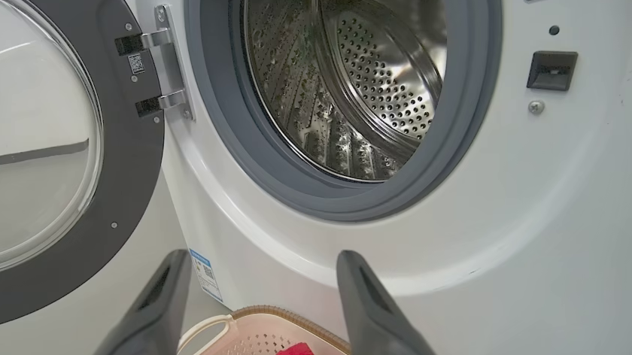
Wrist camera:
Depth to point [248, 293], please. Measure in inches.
24.1 inches.
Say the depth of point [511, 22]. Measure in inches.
10.6 inches.
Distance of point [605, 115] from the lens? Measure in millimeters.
246 millimeters.
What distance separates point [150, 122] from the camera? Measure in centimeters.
50.0 centimeters.
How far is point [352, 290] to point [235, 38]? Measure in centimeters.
48.2 centimeters.
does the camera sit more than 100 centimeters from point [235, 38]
Nope.
